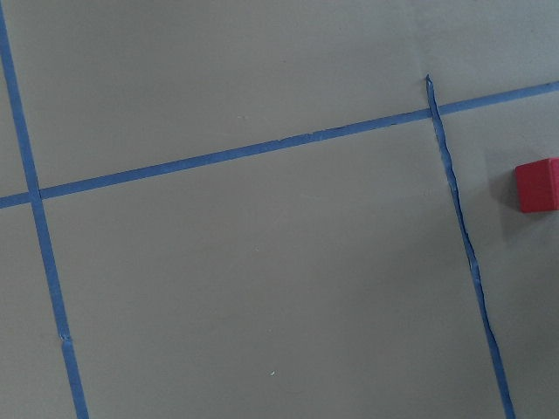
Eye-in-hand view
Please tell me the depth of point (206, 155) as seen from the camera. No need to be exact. approx. 40 centimetres
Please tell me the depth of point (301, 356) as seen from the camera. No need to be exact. approx. 40 centimetres
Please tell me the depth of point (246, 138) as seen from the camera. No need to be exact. approx. 40 centimetres
